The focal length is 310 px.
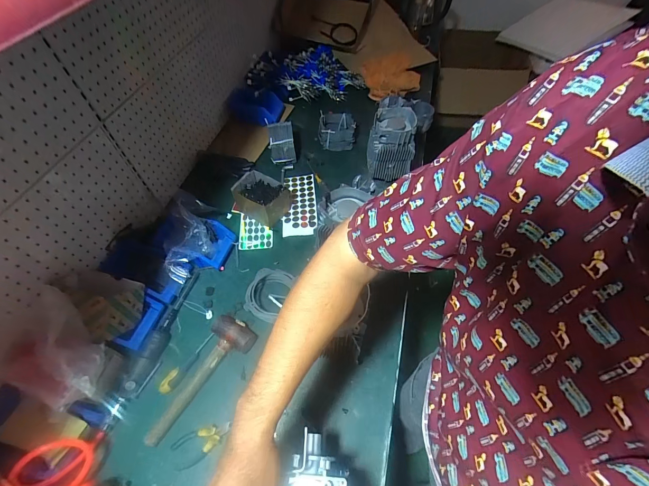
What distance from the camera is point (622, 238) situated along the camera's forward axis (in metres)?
0.163

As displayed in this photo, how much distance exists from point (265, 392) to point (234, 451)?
0.077m

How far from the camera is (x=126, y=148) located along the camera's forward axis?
0.747 m

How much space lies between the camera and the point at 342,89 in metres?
1.331

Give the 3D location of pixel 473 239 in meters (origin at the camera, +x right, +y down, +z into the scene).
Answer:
(0.120, -0.003, 0.246)

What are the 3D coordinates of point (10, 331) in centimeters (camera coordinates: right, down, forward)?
(-60.4, 17.0, 58.8)

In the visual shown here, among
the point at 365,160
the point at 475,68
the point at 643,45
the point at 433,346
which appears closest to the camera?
the point at 643,45

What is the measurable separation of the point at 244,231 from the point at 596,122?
833 millimetres

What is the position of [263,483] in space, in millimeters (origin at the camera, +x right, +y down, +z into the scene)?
(-70, 276, 350)

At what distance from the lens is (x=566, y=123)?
0.179 metres

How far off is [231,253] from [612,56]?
0.808 meters

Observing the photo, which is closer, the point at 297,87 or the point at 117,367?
the point at 117,367

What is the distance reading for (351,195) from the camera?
73.4cm

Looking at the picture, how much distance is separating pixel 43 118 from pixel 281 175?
59.7 cm

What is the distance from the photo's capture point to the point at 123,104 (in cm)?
71.3

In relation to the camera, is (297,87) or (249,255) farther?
(297,87)

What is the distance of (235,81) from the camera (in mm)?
1071

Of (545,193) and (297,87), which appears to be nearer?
(545,193)

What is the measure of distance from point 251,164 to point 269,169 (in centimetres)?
6.6

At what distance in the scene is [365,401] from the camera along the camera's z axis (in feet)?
2.156

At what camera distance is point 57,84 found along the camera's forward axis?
1.867 feet

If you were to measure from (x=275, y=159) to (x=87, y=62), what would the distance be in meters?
0.525

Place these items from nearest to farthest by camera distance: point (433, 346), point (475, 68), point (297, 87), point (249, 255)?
point (249, 255) < point (297, 87) < point (433, 346) < point (475, 68)
